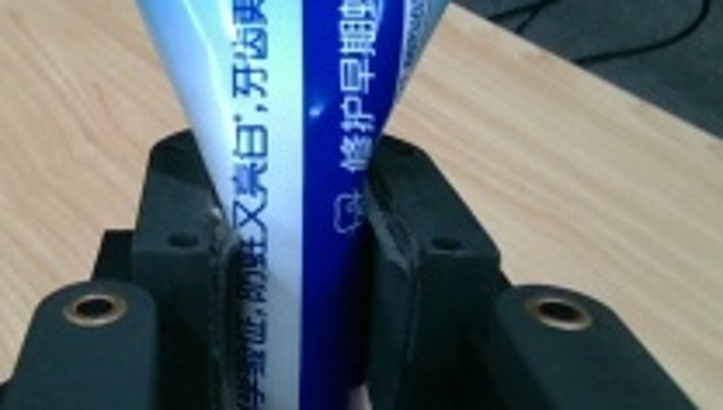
Prompt: How far does the tube seen at (304, 99) lie from the point of view of this shot? A rough figure will do. Answer in a sentence.
Response: The scene depth at the tube seen at (304, 99) is 8 centimeters.

Prompt: How far does the surface at (540, 241) lie from the point of view of this shot? A rough figure will do. Answer in a sentence.
Response: The scene depth at the surface at (540, 241) is 41 centimeters.

Prompt: How far does the surface at (123, 363) lie from the point of view of this shot? A rough figure will do. Answer in a sentence.
Response: The scene depth at the surface at (123, 363) is 6 centimeters.

Prompt: How far does the surface at (554, 335) lie from the point of view of this shot? A rough figure will do. Answer in a sentence.
Response: The scene depth at the surface at (554, 335) is 7 centimeters.

Prompt: How far does the surface at (432, 133) lie from the point of view of this shot? A rough figure will do. Answer in a sentence.
Response: The scene depth at the surface at (432, 133) is 46 centimeters.

Prompt: How far does the surface at (429, 342) lie from the point of view of this shot? A rough figure will do. Answer in a sentence.
Response: The scene depth at the surface at (429, 342) is 8 centimeters.

Prompt: Not the pixel distance, the real one: how far is the tube seen at (304, 99) from the surface at (432, 133)? A rough figure will do. Answer in a sentence.
Response: From the tube seen at (304, 99) to the surface at (432, 133) it is 38 centimeters.

